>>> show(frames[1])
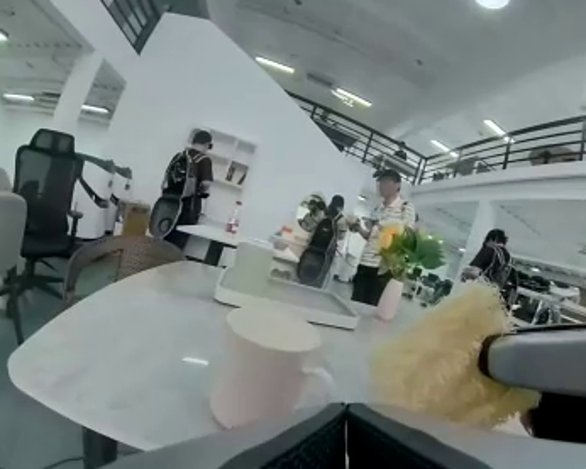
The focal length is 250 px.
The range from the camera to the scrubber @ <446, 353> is 0.10 metres.
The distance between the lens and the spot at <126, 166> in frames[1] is 3.24 metres.
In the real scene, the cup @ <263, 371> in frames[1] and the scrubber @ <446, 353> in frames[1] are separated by 0.14 metres, point to point.
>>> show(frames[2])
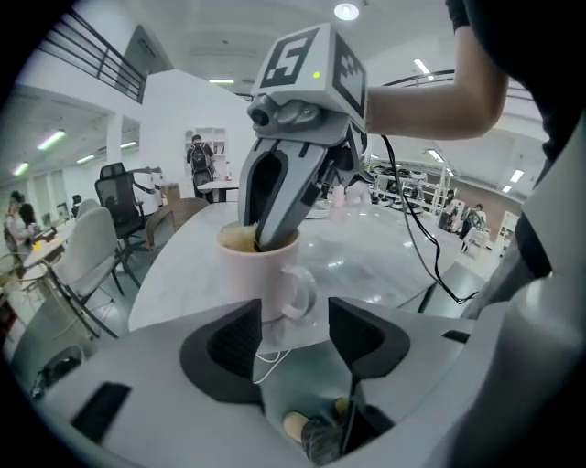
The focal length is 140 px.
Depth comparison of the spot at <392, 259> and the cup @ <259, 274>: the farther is the spot at <392, 259>.
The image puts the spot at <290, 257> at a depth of 0.12 metres.
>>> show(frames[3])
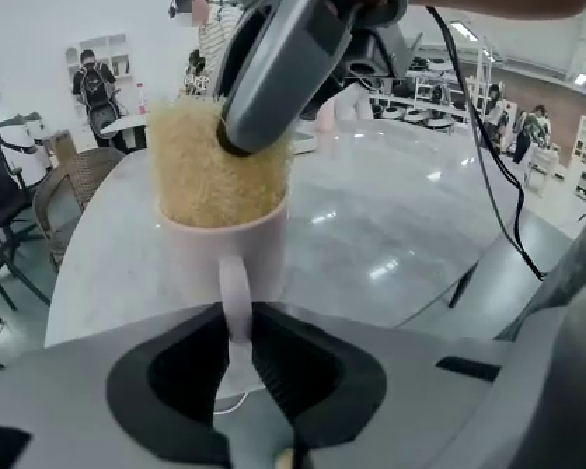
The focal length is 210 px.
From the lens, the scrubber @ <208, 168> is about 0.08 metres away.
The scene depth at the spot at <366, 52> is 0.10 metres.
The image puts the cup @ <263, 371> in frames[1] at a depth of 0.18 metres.
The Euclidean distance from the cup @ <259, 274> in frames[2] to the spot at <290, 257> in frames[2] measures 0.03 metres.
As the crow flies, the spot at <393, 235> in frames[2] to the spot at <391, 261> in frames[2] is 0.18 metres.
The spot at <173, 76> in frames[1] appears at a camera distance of 3.35 metres.
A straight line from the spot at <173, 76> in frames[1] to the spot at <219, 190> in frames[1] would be 1.78 metres long.
